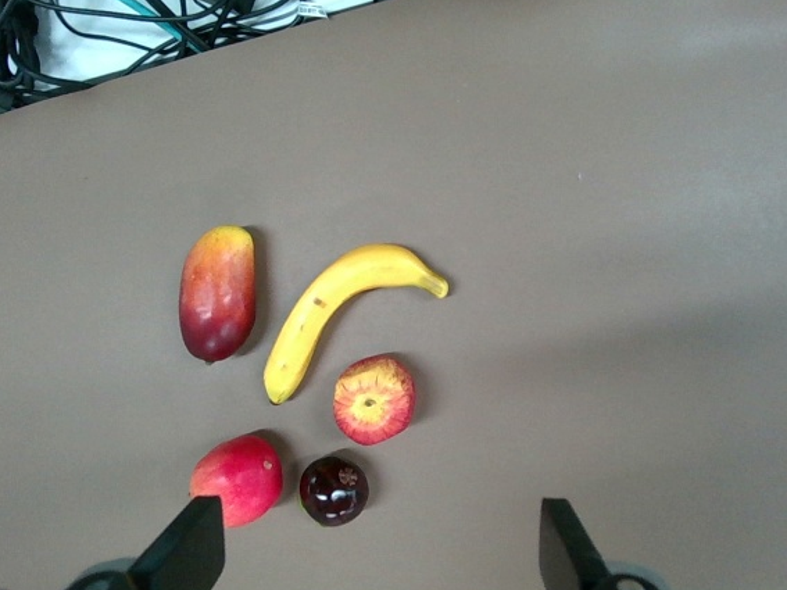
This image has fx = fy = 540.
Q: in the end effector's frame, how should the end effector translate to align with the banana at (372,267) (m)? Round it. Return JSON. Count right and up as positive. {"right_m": -0.03, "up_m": 0.08}
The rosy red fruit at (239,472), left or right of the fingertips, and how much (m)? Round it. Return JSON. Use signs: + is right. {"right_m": -0.14}
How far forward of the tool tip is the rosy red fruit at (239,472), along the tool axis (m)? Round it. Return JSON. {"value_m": 0.28}
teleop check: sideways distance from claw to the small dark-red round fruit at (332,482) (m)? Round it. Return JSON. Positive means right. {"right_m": -0.06}
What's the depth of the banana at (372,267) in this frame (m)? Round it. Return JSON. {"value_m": 0.46}
